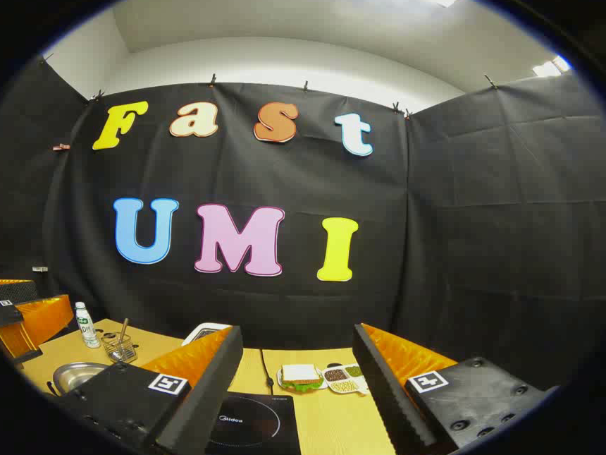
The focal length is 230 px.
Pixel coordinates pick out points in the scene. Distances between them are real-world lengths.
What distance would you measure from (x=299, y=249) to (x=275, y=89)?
3.294 feet

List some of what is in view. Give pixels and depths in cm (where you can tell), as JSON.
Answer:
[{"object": "wire basket", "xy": [119, 350]}, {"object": "pot", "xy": [77, 376]}, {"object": "cooktop", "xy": [257, 423]}, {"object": "sandwich", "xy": [299, 377], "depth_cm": 50.4}, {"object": "snack dish", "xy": [341, 379], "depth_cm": 52.4}]

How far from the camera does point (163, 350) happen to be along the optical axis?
618mm

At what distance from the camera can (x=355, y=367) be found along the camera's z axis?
1.928 ft

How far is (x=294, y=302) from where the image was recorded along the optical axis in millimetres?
962

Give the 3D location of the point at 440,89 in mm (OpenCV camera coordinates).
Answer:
(1335, -1490, 1497)

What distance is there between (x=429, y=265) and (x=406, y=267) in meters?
0.140

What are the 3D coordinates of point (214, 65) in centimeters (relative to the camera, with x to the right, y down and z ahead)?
(-55.6, -118.2, 102.0)

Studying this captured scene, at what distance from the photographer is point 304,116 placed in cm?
107.3

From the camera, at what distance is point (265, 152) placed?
1.005m

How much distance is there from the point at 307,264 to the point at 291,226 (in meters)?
0.203

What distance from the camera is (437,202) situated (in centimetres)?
98.0

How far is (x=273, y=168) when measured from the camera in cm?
100.6

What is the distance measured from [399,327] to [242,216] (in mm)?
1004

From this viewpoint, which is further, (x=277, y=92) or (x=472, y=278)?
(x=277, y=92)

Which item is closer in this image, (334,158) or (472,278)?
(472,278)

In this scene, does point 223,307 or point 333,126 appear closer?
point 223,307

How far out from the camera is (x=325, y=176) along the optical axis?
1053 millimetres
